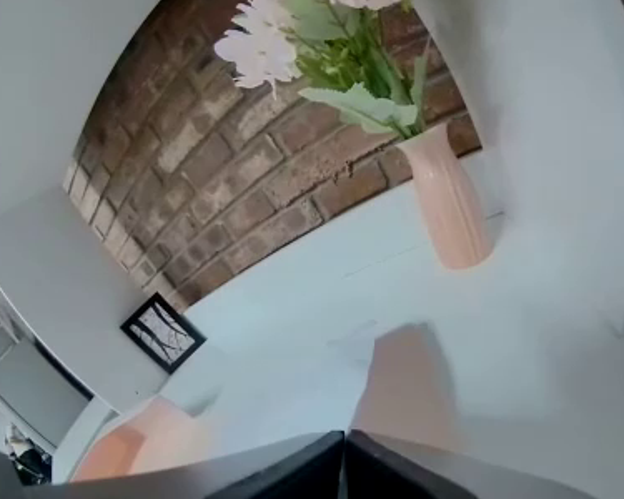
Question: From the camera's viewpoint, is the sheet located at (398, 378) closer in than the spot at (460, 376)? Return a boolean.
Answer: false

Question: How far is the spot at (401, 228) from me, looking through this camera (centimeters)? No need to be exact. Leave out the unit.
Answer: 31

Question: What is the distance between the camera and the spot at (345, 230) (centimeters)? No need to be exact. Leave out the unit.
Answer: 34

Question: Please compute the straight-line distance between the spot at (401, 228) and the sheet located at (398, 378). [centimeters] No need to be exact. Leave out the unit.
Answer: 21

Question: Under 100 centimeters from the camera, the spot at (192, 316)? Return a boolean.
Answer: true

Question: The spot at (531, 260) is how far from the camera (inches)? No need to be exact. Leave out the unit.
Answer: 7

